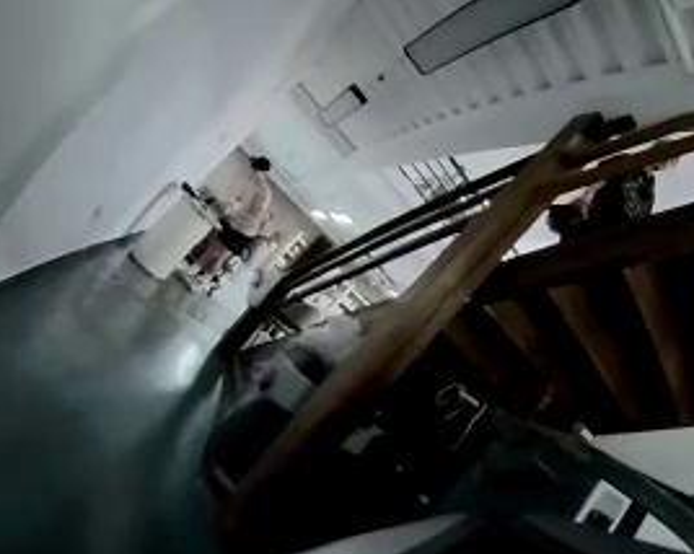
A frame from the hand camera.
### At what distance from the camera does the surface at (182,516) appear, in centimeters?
Estimated at 127.0cm.

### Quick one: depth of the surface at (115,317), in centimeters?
Roughly 228.3cm.

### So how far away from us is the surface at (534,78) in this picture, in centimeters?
Approximately 185.9cm.

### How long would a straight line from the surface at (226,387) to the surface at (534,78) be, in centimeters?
Best guess: 267.5cm.

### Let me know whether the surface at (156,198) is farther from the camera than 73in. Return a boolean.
True

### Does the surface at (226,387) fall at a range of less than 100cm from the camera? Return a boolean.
False

